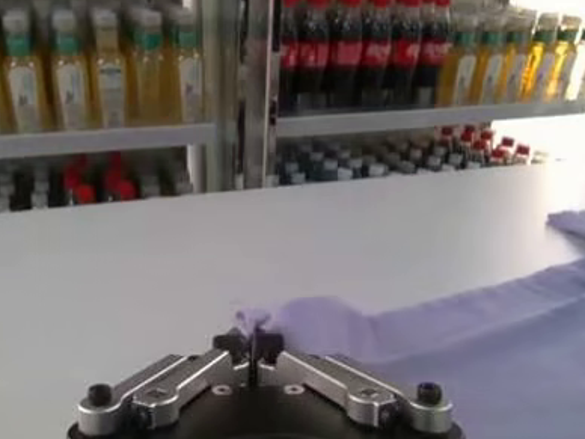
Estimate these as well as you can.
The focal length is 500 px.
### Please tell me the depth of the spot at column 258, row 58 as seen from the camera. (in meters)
0.842 m or so.

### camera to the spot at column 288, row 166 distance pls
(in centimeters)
121.5 cm, roughly.

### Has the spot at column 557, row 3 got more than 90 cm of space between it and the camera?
Yes

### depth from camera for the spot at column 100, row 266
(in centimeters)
It's roughly 32.1 cm from the lens.

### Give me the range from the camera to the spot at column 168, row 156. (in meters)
Somewhere near 1.167 m.

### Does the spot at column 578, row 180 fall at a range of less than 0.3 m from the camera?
No

